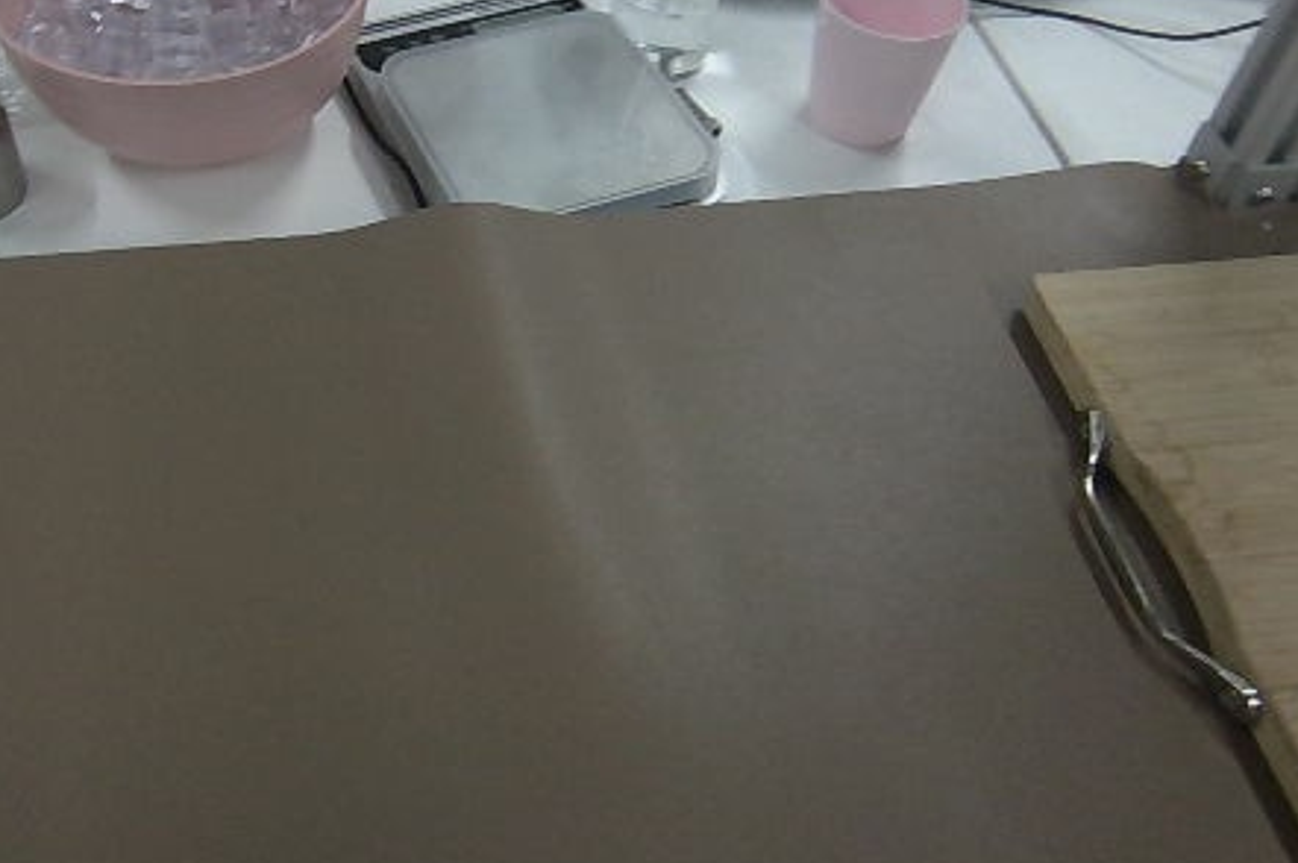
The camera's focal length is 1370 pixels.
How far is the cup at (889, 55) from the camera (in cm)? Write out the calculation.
True span ≈ 6.9 cm
Edges: (817, 19), (933, 77)
Span in the image = √((933 − 817)² + (77 − 19)²) = 130 px
Distance from the camera = focal length × true span / span in the image = 1370 × 6.9 / 130 = 72.7 cm
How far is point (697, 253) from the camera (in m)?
0.561
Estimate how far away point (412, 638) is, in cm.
43.6
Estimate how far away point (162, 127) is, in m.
0.650
